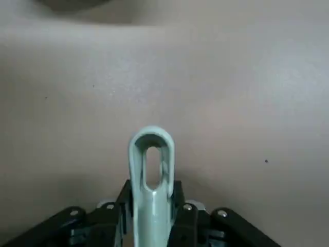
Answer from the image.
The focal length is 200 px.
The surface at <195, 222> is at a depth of 3.7 in.
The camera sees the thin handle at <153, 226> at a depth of 5.6 in.
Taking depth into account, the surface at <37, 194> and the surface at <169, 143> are 7.2 in apart.
